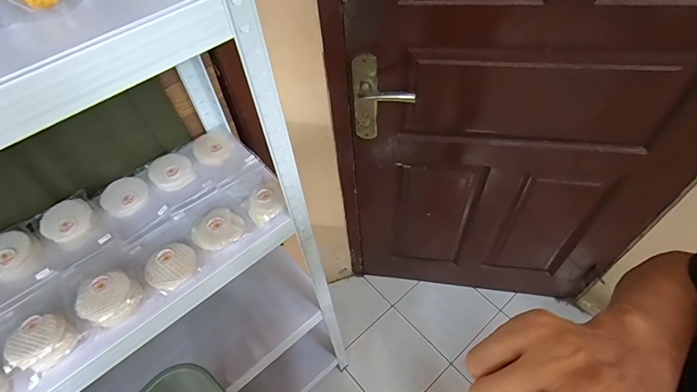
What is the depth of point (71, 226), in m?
0.66
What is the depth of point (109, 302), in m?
0.59
